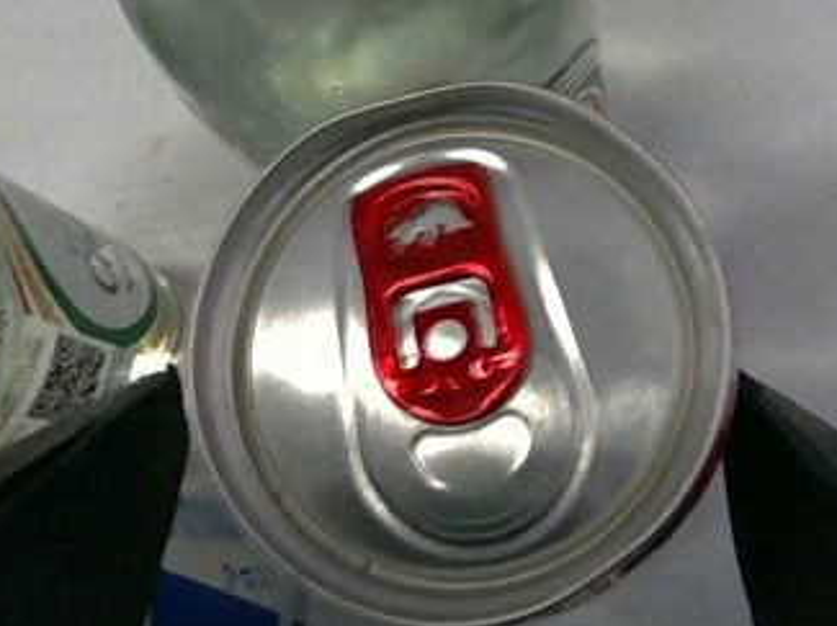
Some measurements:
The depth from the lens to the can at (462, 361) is 9.3 cm.
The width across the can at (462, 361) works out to 5.2 cm.
